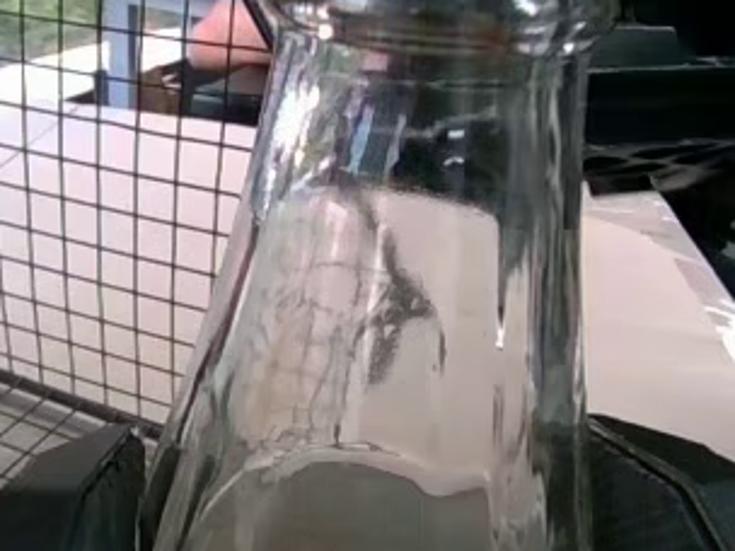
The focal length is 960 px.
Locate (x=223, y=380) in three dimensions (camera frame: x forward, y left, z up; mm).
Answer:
(88, 13, -10)

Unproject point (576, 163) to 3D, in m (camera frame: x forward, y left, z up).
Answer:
(0.092, -0.019, 0.010)

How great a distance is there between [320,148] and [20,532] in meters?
0.04

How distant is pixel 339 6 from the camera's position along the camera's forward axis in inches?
3.20

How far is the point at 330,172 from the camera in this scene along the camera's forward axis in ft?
0.28

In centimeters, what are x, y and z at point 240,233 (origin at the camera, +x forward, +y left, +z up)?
(9.2, 1.2, 0.4)

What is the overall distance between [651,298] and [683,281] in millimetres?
33

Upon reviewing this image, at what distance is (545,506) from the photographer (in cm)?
8.5

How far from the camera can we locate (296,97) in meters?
0.09

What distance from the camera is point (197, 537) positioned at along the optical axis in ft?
0.28

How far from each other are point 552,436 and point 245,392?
0.091 feet

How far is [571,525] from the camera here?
8.8 centimetres

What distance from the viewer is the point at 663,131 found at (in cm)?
14.1

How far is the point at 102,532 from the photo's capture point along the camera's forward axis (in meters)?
0.08

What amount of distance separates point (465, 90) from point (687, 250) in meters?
0.47

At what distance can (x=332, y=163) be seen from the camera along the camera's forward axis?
0.09 m
